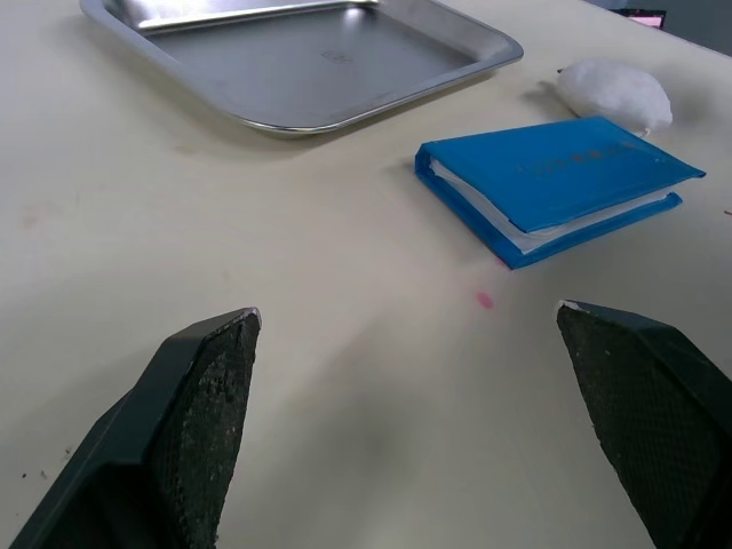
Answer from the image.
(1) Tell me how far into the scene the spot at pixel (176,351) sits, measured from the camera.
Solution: Somewhere near 7.1 cm.
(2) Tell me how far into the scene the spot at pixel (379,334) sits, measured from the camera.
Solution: Somewhere near 17.5 cm.
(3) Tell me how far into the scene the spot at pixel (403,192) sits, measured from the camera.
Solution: Somewhere near 24.6 cm.
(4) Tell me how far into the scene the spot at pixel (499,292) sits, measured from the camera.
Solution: Somewhere near 20.8 cm.
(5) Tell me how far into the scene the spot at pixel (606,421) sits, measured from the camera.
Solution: Somewhere near 8.4 cm.
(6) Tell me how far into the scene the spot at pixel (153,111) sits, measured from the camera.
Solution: Somewhere near 24.4 cm.
